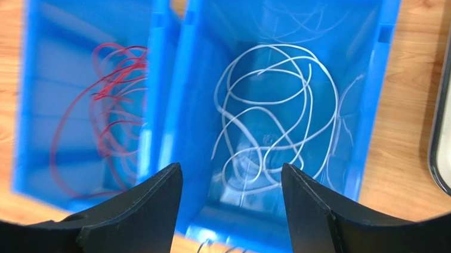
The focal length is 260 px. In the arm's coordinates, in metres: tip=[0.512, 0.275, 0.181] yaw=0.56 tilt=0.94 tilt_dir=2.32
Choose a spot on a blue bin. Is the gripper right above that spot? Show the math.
Blue bin: pixel (73, 24)
Spot straight below the gripper: (265, 158)
Offset right in the picture ≈ -0.201 m
Offset up in the picture ≈ 0.151 m
Picture right, in the arm's axes = (cos(yaw), sin(yaw)) = (cos(0.56), sin(0.56)) = (0.847, 0.531)
Picture up, in the arm's axes = (-sin(yaw), cos(yaw)) = (-0.531, 0.847)
Move = offset right × picture right + offset up × picture up = -0.201 × (0.847, 0.531) + 0.151 × (-0.531, 0.847) = (-0.250, 0.021) m
Target = tip + move = (0.512, 0.275) + (-0.250, 0.021) = (0.262, 0.296) m
Distance to move = √((-0.250)² + 0.021²) = 0.251 m
Lined up (within 0.02 m)? 0.251 ≥ 0.02, so no
